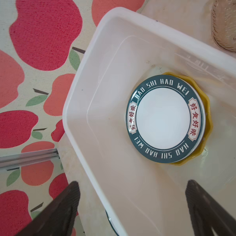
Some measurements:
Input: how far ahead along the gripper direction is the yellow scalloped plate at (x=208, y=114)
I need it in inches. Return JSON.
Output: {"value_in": 6}
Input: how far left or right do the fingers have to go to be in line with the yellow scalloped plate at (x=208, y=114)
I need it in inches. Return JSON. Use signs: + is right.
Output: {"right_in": 6}
